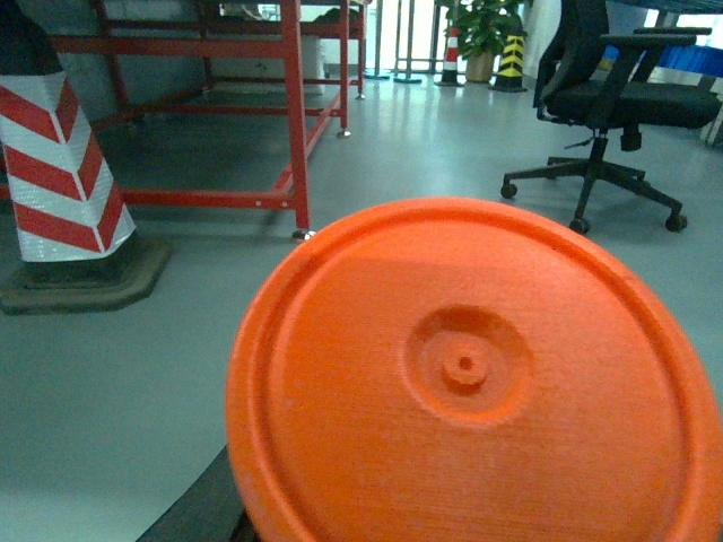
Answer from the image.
Q1. what depth is the orange round disc @ [475, 385] at
A. 2.7 inches
B. 1.3 inches
A1. A. 2.7 inches

Q2. Depth comparison between the spot at [99, 209] and the spot at [426, 361]: which is farther?
A. the spot at [426, 361]
B. the spot at [99, 209]
A2. B. the spot at [99, 209]

Q3. Quick one: depth of the spot at [663, 404]?
A. 2.6 inches
B. 4.3 inches
A3. A. 2.6 inches

